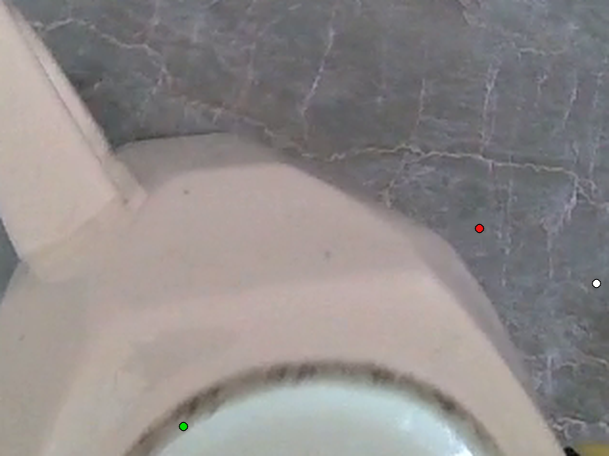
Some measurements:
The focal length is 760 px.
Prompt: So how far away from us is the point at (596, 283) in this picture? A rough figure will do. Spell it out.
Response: Twenty-two centimetres

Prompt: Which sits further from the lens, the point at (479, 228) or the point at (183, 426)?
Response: The point at (479, 228)

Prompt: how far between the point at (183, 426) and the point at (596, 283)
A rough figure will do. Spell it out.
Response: Eighteen centimetres

